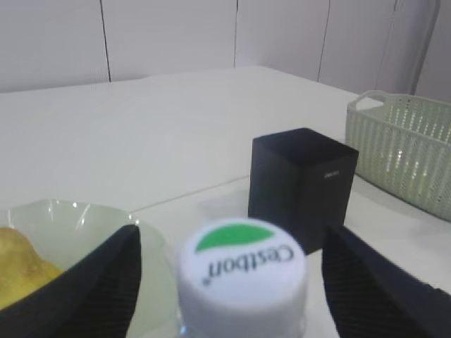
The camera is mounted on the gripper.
Distance from the claw tips to the yellow pear at 17,264 is estimated at 17.6 centimetres.
The plate at 71,215 sits 26.2 centimetres from the gripper's fingertips.
